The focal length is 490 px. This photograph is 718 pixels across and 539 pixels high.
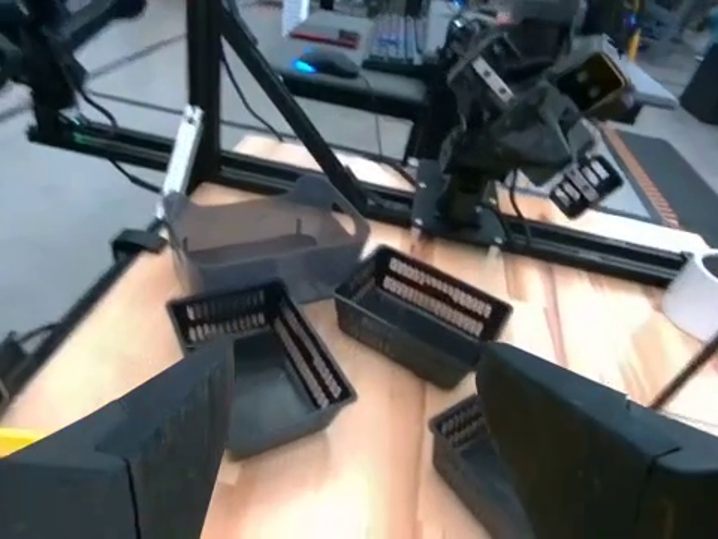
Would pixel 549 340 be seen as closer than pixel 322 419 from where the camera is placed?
No

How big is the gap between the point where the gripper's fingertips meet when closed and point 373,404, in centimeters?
34.3

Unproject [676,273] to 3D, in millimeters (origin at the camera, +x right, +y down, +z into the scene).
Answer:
(425, 5, 687)

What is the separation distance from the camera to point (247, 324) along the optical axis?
18.59 inches

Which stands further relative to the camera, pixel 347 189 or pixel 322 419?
pixel 347 189

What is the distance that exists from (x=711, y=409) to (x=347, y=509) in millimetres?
402

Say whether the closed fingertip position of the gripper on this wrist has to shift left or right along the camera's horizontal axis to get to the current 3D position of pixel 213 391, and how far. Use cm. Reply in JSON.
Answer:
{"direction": "left", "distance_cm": 2.7}

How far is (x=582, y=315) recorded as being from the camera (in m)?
0.601

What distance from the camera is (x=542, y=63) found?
0.441 metres

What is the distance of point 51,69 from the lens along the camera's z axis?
0.625 metres

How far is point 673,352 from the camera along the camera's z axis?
58.0 cm

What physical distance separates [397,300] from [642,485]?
0.488m

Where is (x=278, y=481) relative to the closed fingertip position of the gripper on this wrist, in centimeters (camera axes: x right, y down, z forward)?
(-6.2, 14.2, 25.3)

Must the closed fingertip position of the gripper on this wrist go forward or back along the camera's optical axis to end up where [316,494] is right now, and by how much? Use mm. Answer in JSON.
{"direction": "forward", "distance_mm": 252}

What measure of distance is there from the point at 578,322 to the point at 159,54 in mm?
3868

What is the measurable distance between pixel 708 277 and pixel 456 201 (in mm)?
294

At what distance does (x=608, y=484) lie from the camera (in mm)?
70

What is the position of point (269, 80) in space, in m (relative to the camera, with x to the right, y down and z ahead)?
(-0.110, -0.232, 0.588)

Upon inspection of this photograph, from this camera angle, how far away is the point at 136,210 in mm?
2008

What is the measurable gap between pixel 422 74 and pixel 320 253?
2.130 feet

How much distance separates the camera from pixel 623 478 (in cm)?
6.7

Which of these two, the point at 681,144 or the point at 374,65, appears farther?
the point at 681,144

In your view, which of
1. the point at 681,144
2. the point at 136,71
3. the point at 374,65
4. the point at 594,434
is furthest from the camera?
the point at 681,144

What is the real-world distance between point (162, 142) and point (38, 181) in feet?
5.748

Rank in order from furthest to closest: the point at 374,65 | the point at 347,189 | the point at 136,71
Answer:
the point at 136,71 > the point at 374,65 > the point at 347,189

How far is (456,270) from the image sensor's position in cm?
62.5

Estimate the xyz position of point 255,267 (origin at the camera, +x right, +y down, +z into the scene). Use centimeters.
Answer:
(-9.9, -0.2, 45.2)
